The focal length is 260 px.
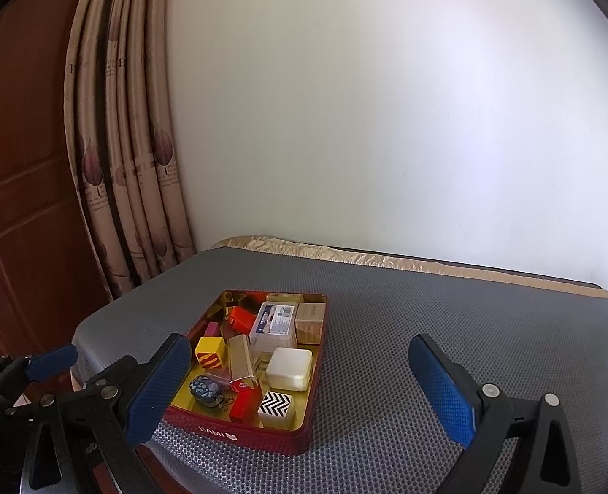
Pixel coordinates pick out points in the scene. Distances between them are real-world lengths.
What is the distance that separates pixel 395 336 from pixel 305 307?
0.177m

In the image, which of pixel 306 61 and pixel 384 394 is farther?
pixel 306 61

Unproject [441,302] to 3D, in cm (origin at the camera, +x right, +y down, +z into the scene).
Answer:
(29.5, 11.7, 49.0)

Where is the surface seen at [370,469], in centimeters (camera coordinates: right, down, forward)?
(7.9, 26.1, 21.4)

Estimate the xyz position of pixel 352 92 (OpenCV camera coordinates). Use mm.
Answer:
(113, -361, 520)

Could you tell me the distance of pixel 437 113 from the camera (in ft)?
1.537

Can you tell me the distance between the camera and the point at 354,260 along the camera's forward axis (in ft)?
2.100

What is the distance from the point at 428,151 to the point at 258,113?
0.439 m

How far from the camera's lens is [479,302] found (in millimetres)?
481

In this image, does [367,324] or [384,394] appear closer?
[384,394]

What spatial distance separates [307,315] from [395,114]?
0.471 meters

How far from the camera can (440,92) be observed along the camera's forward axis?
0.446 metres

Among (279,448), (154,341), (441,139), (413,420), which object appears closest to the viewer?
(279,448)

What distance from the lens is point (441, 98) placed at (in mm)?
451

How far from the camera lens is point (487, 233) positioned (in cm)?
50.5

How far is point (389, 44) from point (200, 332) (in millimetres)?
693

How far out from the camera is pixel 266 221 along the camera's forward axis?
2.447 feet

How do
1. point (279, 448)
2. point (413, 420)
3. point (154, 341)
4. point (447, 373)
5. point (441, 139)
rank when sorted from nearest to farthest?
point (447, 373), point (279, 448), point (413, 420), point (154, 341), point (441, 139)

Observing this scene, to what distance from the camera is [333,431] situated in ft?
0.872

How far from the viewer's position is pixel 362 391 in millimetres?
322

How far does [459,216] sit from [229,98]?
2.235ft

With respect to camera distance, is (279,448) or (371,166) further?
(371,166)

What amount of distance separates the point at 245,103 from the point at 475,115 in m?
0.586
